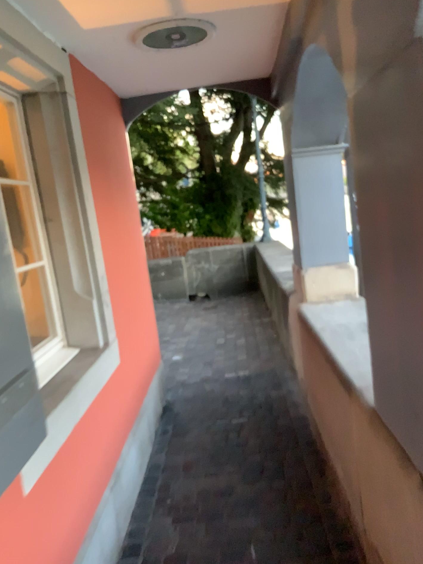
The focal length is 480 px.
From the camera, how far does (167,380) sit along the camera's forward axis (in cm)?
405

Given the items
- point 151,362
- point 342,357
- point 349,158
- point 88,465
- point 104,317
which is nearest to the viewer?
point 349,158

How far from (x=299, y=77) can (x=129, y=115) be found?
1.27 m

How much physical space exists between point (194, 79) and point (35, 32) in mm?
1273

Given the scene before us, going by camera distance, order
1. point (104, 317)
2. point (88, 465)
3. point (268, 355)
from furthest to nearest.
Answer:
point (268, 355)
point (104, 317)
point (88, 465)

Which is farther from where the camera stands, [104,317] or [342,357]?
[104,317]

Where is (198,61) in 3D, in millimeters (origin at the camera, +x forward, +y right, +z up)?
(2616, -68, 1197)

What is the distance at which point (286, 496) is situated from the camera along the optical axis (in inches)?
90.6

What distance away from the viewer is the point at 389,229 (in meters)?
1.15

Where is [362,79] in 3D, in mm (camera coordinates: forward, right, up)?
(1205, 378, 505)

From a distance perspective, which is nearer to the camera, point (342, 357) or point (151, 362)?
point (342, 357)

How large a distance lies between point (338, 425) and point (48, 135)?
1.78 metres

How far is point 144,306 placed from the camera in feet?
11.1

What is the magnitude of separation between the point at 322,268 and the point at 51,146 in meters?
1.76

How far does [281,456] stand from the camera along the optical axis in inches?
105

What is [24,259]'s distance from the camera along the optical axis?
2.30 metres

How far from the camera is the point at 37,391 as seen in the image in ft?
4.81

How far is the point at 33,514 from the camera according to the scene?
140 centimetres

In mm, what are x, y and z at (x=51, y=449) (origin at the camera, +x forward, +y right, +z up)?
(1544, -512, -535)

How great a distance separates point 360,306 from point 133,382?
1440 millimetres

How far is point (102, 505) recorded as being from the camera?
1963mm

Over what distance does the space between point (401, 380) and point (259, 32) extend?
182 cm
